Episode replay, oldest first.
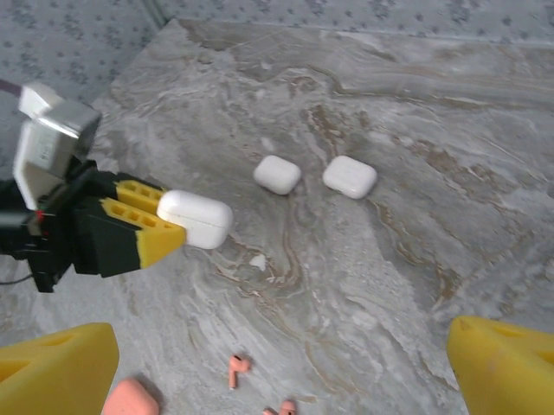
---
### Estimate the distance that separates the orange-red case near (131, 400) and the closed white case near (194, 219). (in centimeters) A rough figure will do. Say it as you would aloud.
Twenty-two centimetres

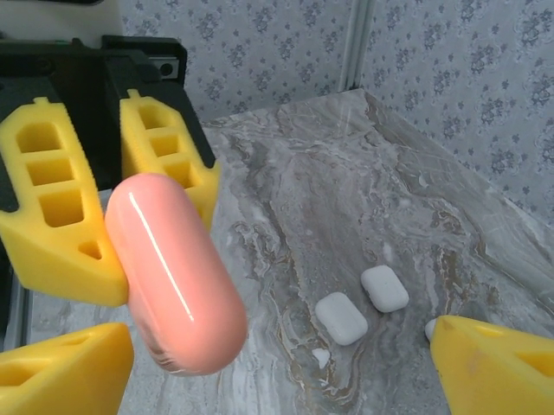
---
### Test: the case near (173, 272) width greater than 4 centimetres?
No

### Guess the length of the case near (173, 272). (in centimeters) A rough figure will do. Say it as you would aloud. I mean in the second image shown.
Five centimetres

